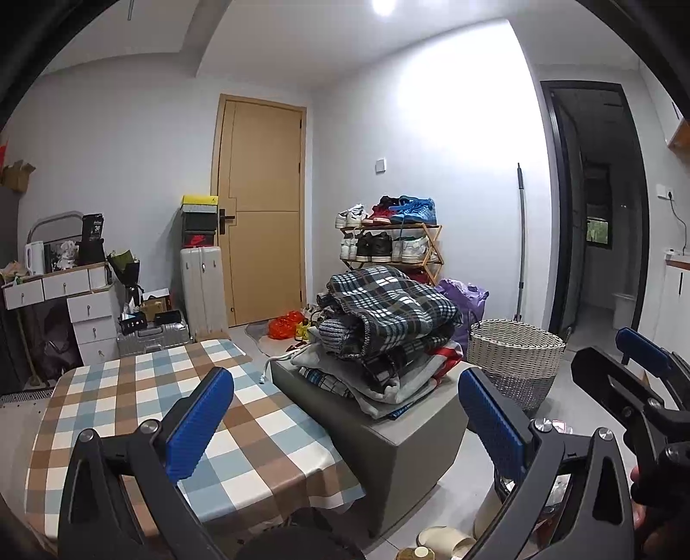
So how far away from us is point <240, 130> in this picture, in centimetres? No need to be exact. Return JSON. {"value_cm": 182}
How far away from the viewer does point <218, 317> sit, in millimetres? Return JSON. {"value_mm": 1453}
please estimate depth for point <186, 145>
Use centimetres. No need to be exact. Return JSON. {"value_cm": 153}
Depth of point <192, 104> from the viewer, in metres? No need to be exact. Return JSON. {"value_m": 1.46}
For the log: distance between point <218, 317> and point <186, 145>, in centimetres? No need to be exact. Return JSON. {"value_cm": 133}
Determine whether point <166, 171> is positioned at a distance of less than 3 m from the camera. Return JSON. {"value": true}
